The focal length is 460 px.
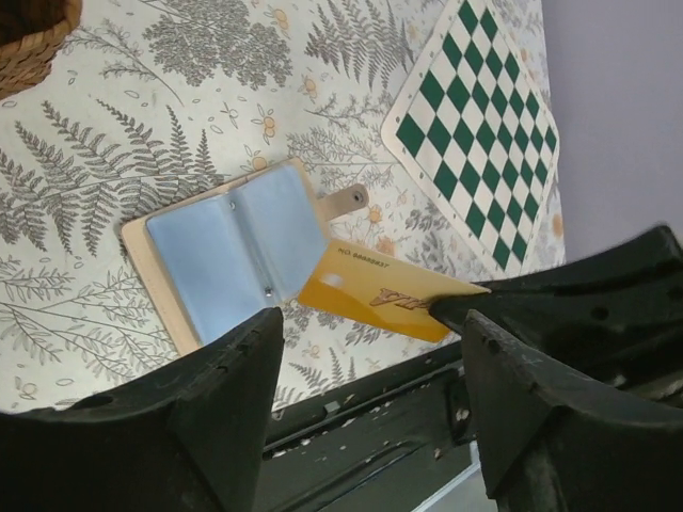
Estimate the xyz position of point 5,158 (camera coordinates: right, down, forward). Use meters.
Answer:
(-0.184, -0.054, 0.265)

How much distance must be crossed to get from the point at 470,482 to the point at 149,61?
533 mm

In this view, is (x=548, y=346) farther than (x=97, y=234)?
No

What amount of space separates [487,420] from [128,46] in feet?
1.051

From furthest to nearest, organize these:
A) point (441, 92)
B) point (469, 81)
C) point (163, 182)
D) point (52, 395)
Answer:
point (469, 81), point (441, 92), point (163, 182), point (52, 395)

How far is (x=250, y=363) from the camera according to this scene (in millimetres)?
111

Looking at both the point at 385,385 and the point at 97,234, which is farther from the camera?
the point at 385,385

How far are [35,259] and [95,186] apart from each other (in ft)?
0.179

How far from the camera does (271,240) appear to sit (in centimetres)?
36.3

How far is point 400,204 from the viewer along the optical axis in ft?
1.576

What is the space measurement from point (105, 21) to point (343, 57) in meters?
0.207

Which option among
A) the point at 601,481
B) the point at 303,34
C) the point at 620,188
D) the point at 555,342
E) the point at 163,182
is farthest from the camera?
the point at 620,188

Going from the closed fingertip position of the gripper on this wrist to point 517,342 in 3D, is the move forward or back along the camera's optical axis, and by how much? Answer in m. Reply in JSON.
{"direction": "back", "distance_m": 0.043}

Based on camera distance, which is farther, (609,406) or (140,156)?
(140,156)

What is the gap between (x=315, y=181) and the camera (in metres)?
0.407

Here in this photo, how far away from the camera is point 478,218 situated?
1.898 ft

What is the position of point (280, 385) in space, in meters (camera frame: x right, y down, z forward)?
(-0.048, 0.104, 0.371)

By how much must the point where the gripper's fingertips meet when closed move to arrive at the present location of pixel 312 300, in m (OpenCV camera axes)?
(-0.024, 0.002, 0.086)

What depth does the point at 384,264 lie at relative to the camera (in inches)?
8.44

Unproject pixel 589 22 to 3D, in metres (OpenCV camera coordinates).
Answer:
(0.405, -0.381, 0.717)

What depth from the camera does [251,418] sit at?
113mm

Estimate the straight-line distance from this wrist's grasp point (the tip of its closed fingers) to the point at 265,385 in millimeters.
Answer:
41

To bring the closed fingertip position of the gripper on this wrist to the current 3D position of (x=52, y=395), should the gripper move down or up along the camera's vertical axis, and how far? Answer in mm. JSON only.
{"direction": "down", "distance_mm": 59}

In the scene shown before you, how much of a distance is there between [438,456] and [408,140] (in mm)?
345

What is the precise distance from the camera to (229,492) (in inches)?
3.83

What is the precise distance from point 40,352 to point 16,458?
0.868 ft

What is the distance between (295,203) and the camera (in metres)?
0.380
